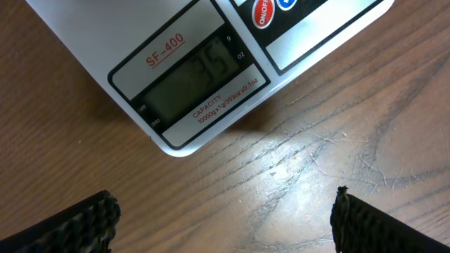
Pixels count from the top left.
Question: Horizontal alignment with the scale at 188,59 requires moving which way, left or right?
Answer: Left.

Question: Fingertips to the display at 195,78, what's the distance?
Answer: 6.6 cm.

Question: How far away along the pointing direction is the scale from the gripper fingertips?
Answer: 4.9 cm.

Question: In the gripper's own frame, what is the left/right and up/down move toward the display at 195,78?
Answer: Left: 1.6 cm, up: 4.2 cm.

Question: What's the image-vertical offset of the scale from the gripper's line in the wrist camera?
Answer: Up: 5.2 cm.

